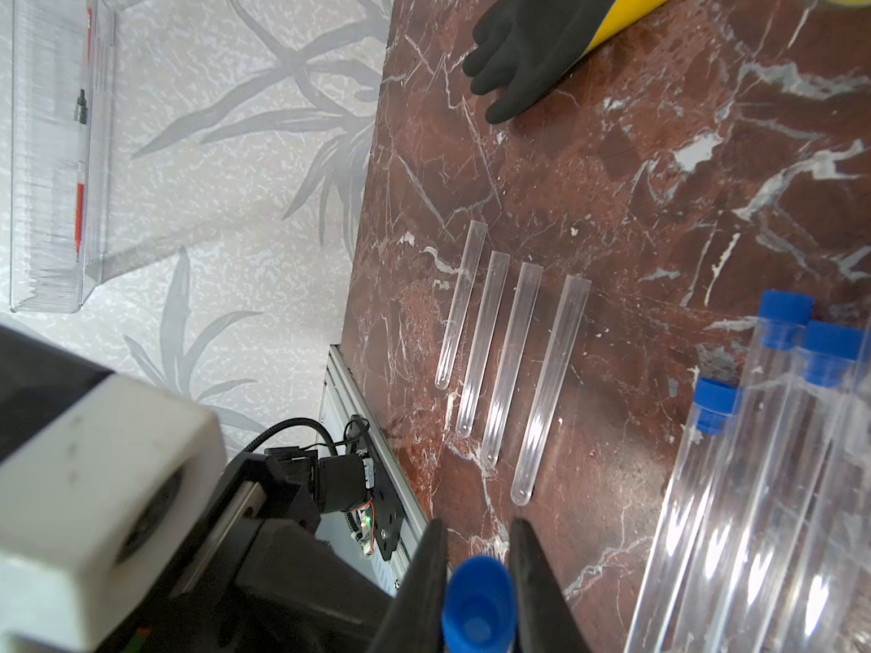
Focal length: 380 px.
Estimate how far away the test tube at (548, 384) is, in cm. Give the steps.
True span ≈ 15.6 cm
Edge pixels: (515, 504), (579, 277)
Apparent span = √((579 − 515)² + (504 − 277)²) = 236 px
Depth = focal length × true span ÷ apparent span = 380 × 15.6 ÷ 236 = 25.1 cm
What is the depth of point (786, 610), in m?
0.14
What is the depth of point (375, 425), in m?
0.52
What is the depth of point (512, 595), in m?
0.08
